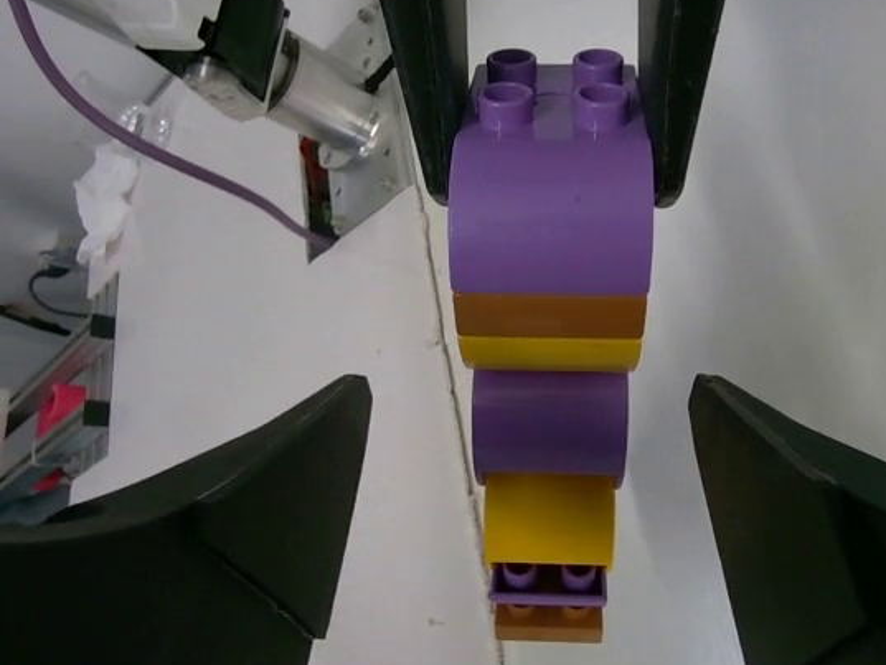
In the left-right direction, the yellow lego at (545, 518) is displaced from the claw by 0.4 cm right.
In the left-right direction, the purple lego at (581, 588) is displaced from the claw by 1.3 cm right.
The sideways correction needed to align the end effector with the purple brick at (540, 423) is 0.3 cm right.
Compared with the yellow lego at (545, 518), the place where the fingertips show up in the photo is higher.
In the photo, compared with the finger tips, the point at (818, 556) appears lower.
